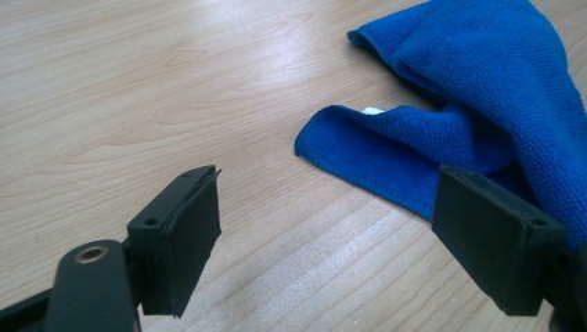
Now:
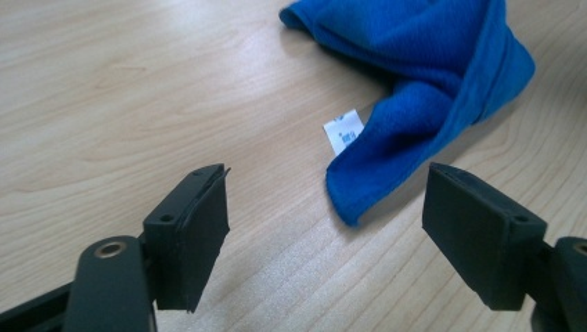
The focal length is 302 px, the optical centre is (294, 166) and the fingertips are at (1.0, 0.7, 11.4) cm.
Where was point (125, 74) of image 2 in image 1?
[190, 55]
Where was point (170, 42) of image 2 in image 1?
[228, 29]
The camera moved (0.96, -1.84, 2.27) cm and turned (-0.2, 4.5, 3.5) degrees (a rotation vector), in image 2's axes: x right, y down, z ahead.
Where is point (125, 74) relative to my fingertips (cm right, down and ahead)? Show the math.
Match in image 1: (190, 55)
Lens distortion: small
Without the rotation = (190, 55) rotated by (0.2, -4.5, -3.5) degrees = (156, 58)
Disparity in x = 156 - 125 = 31 px
Pixels from centre = 156 - 294 = -138 px
Depth = (focal length * move right - pixels from centre * move ahead) / disparity = (302 * 0.96 - (-138) * 2.27) / 31 = (289.92 - (-313.26)) / 31 = 603.18 / 31 = 19.5 cm
Right of the camera = (x - centre x) * depth / focal length = (125 - 294) * 19.5 / 302 = -10.9 cm
Down from the camera = (y - centre y) * depth / focal length = (74 - 166) * 19.5 / 302 = -5.9 cm
From the fingertips = (right, down, depth) - fingertips = (-10.9, -5.9, 19.5) - (1.0, 0.7, 11.4) = (-11.9, -6.6, 8.1) cm
Would the fingertips close on that exact spot? no
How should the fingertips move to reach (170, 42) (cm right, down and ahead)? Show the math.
Match in image 1: (228, 29)
Lens distortion: small
Without the rotation = (228, 29) rotated by (0.2, -4.5, -3.5) degrees = (194, 30)
Disparity in x = 194 - 170 = 24 px
Pixels from centre = 194 - 294 = -100 px
Depth = (focal length * move right - pixels from centre * move ahead) / disparity = (302 * 0.96 - (-100) * 2.27) / 24 = (289.92 - (-227)) / 24 = 516.92 / 24 = 21.5 cm
Right of the camera = (x - centre x) * depth / focal length = (170 - 294) * 21.5 / 302 = -8.8 cm
Down from the camera = (y - centre y) * depth / focal length = (42 - 166) * 21.5 / 302 = -8.8 cm
From the fingertips = (right, down, depth) - fingertips = (-8.8, -8.8, 21.5) - (1.0, 0.7, 11.4) = (-9.8, -9.5, 10.1) cm
Would the fingertips close on that exact spot? no
